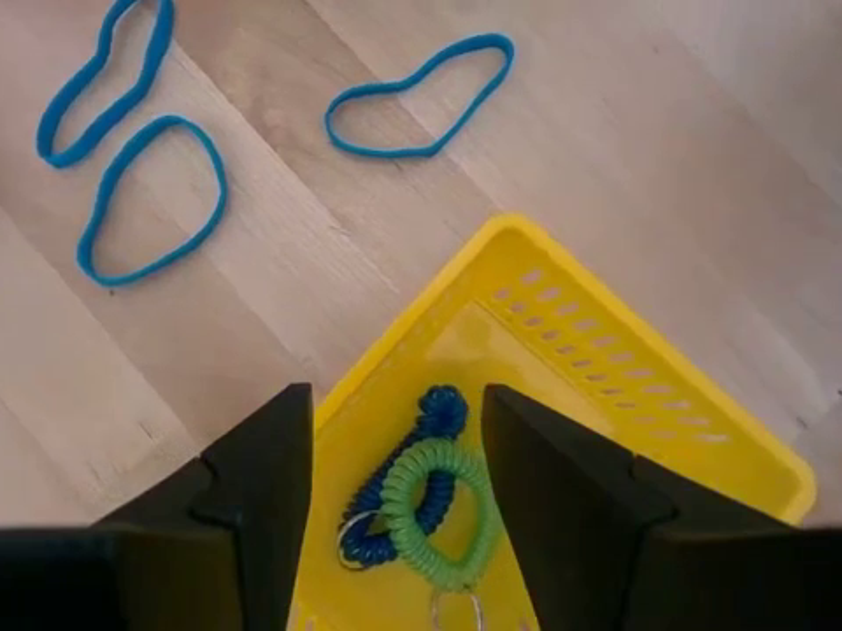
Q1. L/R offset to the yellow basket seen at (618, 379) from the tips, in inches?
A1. Right: 2.9 in

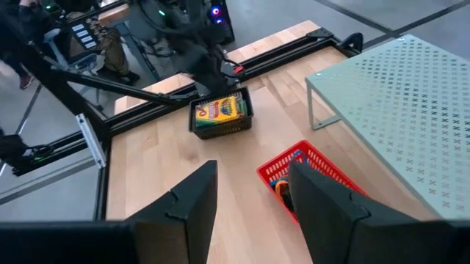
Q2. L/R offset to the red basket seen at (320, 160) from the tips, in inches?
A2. Right: 5.7 in

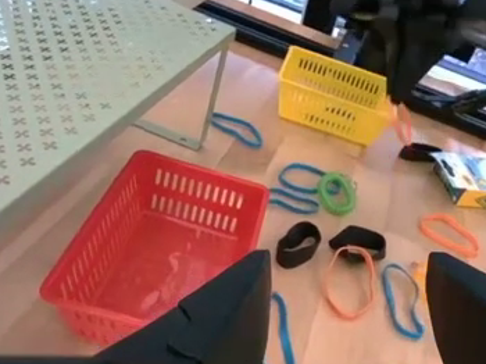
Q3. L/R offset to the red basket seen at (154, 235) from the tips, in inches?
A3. Left: 5.4 in

